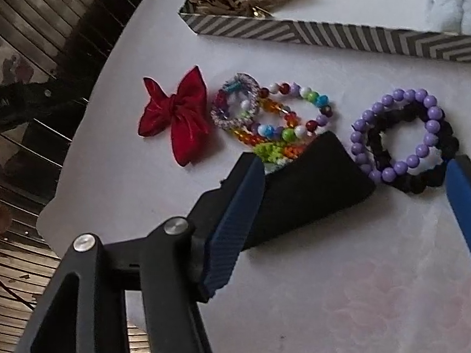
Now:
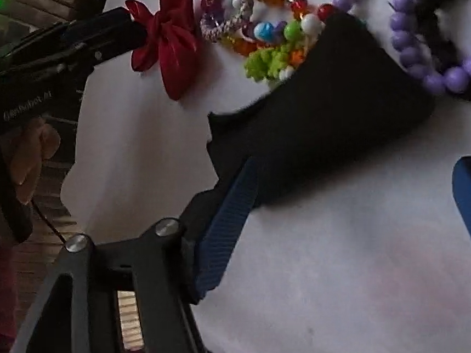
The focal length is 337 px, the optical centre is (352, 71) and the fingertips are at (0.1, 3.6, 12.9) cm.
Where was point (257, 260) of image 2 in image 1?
[244, 286]
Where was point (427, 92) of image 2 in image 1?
[371, 181]
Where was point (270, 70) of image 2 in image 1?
[270, 157]
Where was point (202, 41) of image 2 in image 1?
[212, 126]
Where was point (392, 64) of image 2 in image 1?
[353, 163]
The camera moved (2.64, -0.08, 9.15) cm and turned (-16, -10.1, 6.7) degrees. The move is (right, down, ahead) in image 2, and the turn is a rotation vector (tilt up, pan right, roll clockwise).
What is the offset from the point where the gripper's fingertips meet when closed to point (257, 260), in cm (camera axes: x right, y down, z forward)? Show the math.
Same point in image 1: (244, 286)
Lens distortion: too large to triangulate
Depth by eye ≈ 15.5 cm
Right of the camera ≈ -5.1 cm
Down from the camera ≈ 10.1 cm
From the fingertips = (right, down, depth) − fingertips = (-5.1, 10.1, 15.5) − (0.1, 3.6, 12.9) = (-5.2, 6.5, 2.6) cm
Between the fingers? no
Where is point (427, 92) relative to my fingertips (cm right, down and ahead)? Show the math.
Same point in image 1: (371, 181)
Lens distortion: too large to triangulate
Depth by eye ≈ 11.9 cm
Right of the camera = (x − centre x) × depth ÷ focal length = (427 − 352) × 11.9 ÷ 337 = 2.6 cm
Down from the camera = (y − centre y) × depth ÷ focal length = (92 − 71) × 11.9 ÷ 337 = 0.7 cm
From the fingertips = (right, down, depth) − fingertips = (2.6, 0.7, 11.9) − (0.1, 3.6, 12.9) = (2.5, -2.9, -1.0) cm
Between the fingers? no
